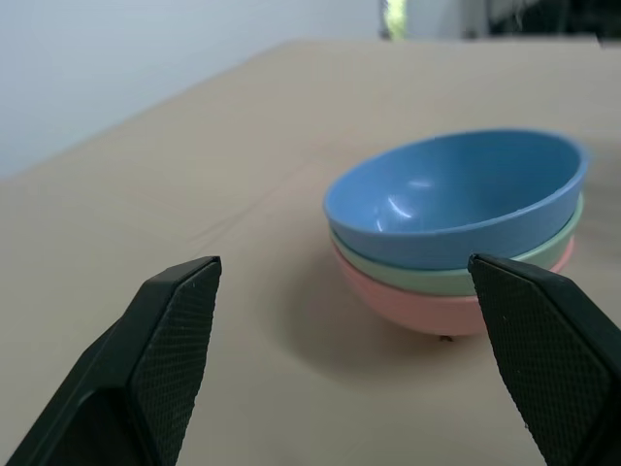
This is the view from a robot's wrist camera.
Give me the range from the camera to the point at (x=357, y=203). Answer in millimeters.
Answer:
Looks like 248 millimeters.
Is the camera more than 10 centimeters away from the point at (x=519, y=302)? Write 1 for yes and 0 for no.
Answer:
0
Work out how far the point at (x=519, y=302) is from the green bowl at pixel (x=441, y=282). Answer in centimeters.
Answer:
It's about 9.7 centimeters.
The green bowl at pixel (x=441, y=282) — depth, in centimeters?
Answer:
Approximately 17.3 centimeters.
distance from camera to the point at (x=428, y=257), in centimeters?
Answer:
Roughly 17.1 centimeters.
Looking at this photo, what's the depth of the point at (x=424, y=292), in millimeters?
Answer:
The camera is 180 millimeters from the point at (x=424, y=292).
